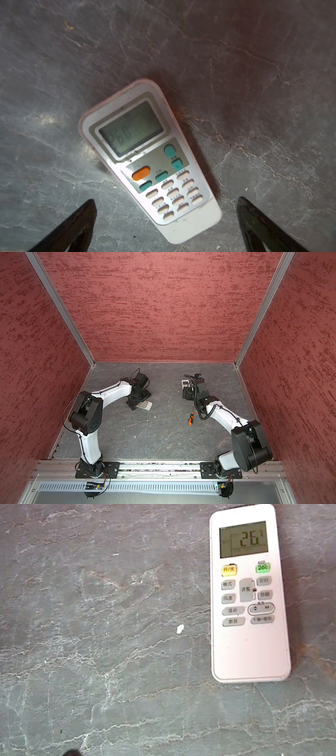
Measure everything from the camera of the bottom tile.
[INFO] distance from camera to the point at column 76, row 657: 282 mm
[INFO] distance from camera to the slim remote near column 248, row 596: 218 mm
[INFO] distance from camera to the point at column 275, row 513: 227 mm
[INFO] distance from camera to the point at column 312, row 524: 229 mm
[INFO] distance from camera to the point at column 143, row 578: 277 mm
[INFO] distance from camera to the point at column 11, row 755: 280 mm
